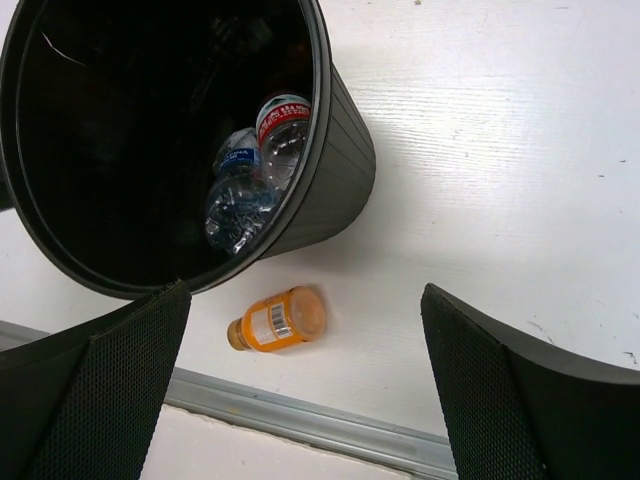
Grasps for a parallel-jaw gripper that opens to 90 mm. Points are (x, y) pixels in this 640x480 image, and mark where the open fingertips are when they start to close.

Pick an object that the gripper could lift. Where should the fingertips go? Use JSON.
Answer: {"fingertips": [[268, 287], [289, 355]]}

